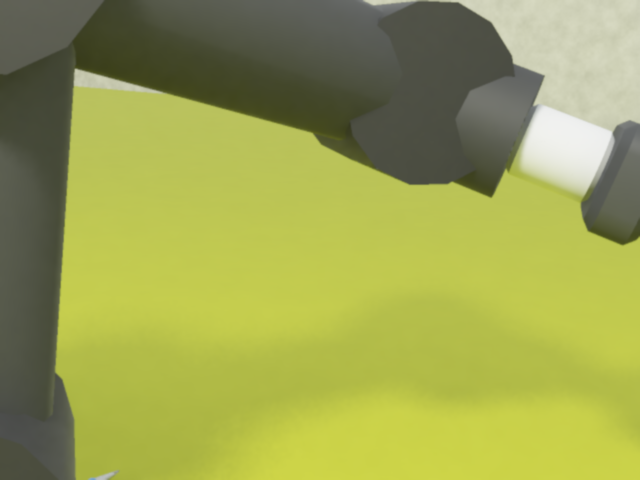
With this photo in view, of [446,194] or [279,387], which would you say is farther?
[446,194]

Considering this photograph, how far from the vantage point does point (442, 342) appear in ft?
2.770

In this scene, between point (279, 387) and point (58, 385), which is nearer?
point (58, 385)

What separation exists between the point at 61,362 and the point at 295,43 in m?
0.475

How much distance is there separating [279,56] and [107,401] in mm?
396

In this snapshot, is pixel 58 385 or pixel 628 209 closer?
pixel 58 385

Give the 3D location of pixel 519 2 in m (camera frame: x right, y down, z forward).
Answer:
(0.778, -0.927, 3.406)

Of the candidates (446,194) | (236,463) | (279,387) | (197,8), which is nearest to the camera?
(197,8)

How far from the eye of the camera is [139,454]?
593 millimetres

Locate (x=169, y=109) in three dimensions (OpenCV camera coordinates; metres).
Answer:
(-0.617, -0.535, 3.579)

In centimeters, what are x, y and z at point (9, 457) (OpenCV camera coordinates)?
(-10.7, 7.5, 30.1)

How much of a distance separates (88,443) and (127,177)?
122.4 cm

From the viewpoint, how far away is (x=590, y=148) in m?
0.440

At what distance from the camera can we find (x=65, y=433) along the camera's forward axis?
0.357 meters

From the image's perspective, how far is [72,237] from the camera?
1.227 meters

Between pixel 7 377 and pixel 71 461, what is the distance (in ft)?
0.184

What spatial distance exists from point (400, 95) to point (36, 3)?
201mm

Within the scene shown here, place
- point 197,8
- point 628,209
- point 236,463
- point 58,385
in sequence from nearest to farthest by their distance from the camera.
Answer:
point 197,8, point 58,385, point 628,209, point 236,463

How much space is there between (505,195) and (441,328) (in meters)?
0.900

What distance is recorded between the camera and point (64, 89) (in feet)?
1.024

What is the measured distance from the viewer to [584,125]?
44.8 cm

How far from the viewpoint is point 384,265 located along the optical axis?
113.6cm

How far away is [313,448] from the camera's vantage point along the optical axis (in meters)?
0.611
